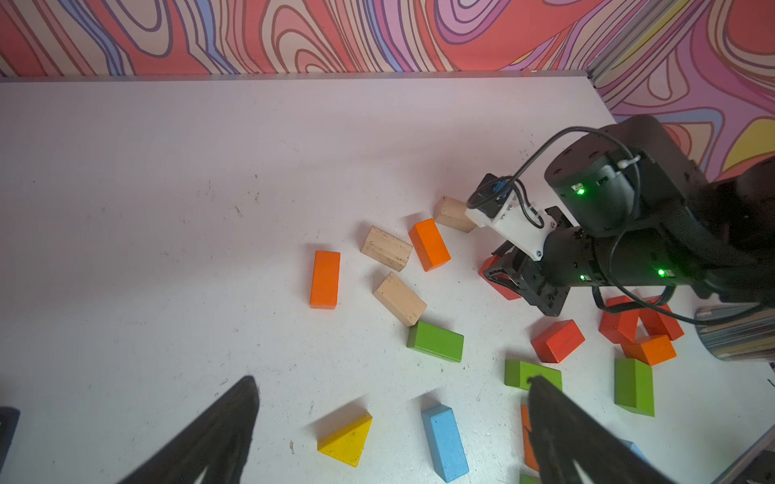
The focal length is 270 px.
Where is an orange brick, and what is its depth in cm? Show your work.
Location: (652, 350)
Opposite edges: (627, 358), (671, 344)
Span in the image = √((671 − 627)² + (358 − 344)²) = 46 px
True span ≈ 6.5 cm
Distance = focal length × true span ÷ span in the image = 270 × 6.5 ÷ 46 = 38.2 cm
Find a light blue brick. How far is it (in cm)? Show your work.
Location: (448, 454)
Opposite edges: (429, 447), (460, 439)
Span in the image = √((460 − 429)² + (447 − 439)²) = 32 px
True span ≈ 3.5 cm
Distance = focal length × true span ÷ span in the image = 270 × 3.5 ÷ 32 = 29.5 cm
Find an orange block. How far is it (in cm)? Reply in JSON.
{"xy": [424, 234], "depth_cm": 36.9}
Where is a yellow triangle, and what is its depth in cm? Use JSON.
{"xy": [343, 444], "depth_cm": 26.3}
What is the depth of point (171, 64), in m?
0.394
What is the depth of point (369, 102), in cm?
46.1
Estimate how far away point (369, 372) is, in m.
0.315
